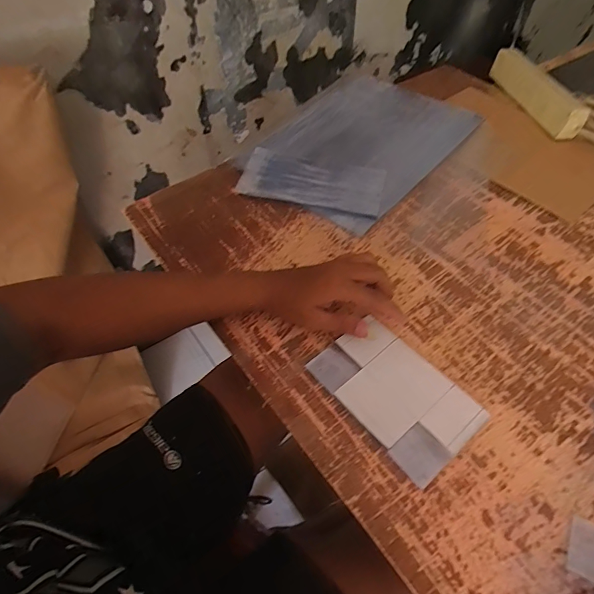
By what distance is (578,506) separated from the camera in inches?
14.65

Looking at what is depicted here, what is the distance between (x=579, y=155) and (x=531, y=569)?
672 millimetres

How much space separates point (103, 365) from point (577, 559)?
3.913 feet

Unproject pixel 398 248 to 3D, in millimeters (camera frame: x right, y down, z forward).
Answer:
(144, -68, 570)

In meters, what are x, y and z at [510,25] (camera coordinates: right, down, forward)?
(0.790, -1.003, 1.488)

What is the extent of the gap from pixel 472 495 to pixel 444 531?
4.3 cm

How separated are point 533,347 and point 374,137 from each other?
0.466 m

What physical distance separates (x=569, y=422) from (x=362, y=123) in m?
0.596

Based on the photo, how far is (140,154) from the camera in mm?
1011

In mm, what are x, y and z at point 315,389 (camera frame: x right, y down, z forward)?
(20, 102, 448)

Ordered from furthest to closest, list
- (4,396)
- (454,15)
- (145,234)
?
(454,15) > (145,234) > (4,396)

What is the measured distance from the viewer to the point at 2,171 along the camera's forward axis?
746 millimetres

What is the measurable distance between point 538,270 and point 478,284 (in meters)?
0.093

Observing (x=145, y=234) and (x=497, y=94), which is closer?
(x=145, y=234)

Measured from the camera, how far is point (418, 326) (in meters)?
0.493

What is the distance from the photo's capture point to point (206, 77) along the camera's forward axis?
959mm

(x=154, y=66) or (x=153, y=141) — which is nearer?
(x=154, y=66)

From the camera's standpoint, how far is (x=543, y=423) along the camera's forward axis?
419mm

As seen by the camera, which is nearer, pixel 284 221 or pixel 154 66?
pixel 284 221

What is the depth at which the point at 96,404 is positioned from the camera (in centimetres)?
121.6

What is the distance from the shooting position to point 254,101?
107.9cm

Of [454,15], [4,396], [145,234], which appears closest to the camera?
[4,396]

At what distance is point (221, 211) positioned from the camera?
0.625m
